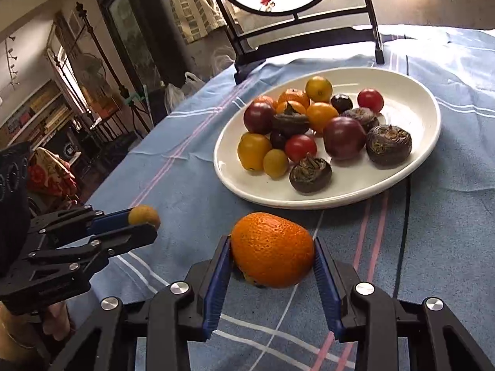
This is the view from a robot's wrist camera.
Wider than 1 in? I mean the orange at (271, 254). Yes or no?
Yes.
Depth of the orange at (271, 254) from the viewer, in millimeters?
About 107 mm.
